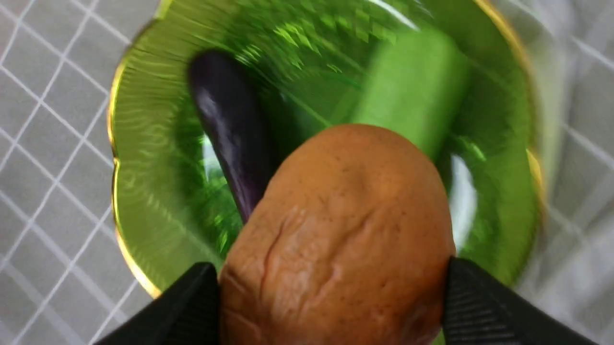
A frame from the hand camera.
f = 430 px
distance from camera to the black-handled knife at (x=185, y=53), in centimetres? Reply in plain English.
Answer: There isn't a black-handled knife in this view.
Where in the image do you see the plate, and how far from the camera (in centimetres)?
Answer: (x=144, y=158), 28.8 cm
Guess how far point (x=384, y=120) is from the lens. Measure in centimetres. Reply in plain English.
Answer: 23.3 cm or so.
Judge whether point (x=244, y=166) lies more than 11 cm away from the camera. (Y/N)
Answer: Y.
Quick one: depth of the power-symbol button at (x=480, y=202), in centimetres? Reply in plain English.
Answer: I don't see a power-symbol button.
